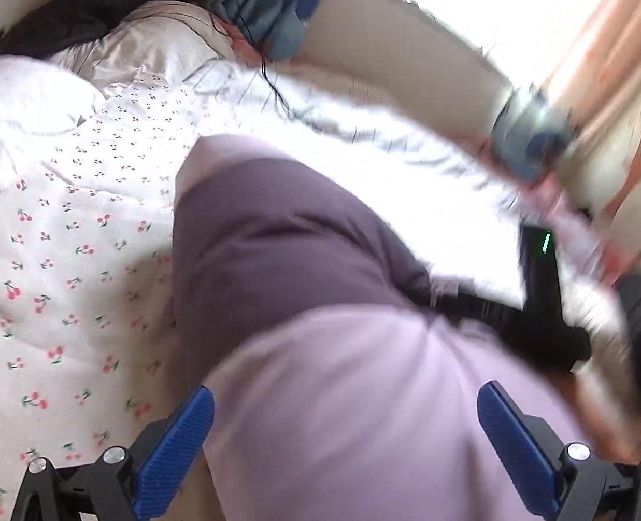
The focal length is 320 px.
[INFO] dist pixel (357,45) to pixel (434,183) (inches): 22.0
[INFO] depth at pixel (577,106) (inches): 38.2
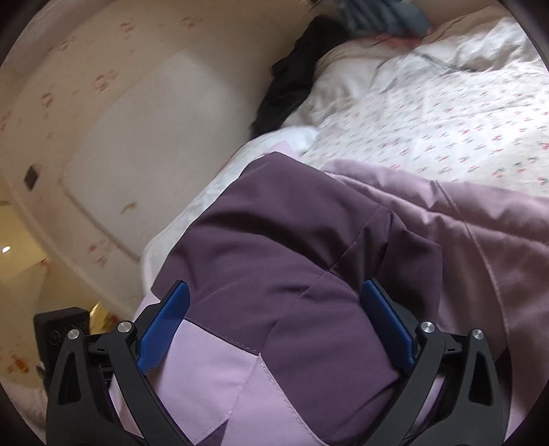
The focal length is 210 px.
[INFO] dist pixel (103,213) to pixel (371,288) (inches): 33.8
[INFO] depth at pixel (189,192) (inches): 31.0
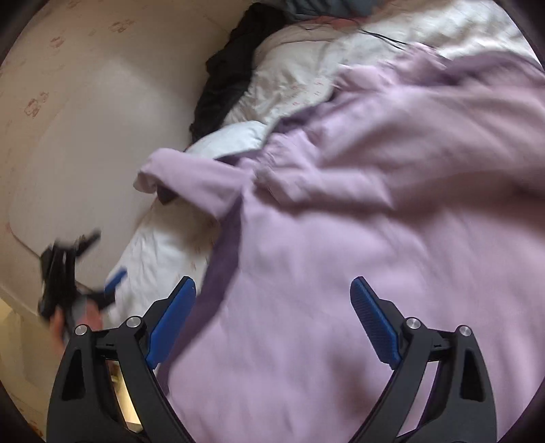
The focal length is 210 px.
[INFO] dist pixel (190,117) to pixel (357,170) (inches): 30.0
[INFO] depth at pixel (357,170) (inches): 6.5
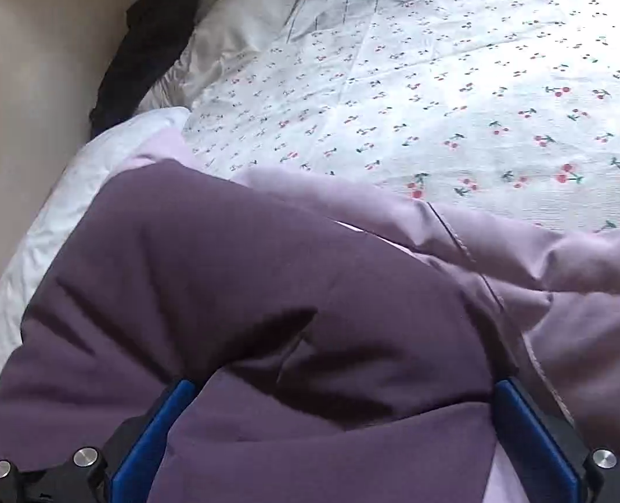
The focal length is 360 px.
[INFO] dist pixel (568,27) to pixel (103,30) (inches): 40.5
[INFO] depth at pixel (568,27) (inches): 7.9
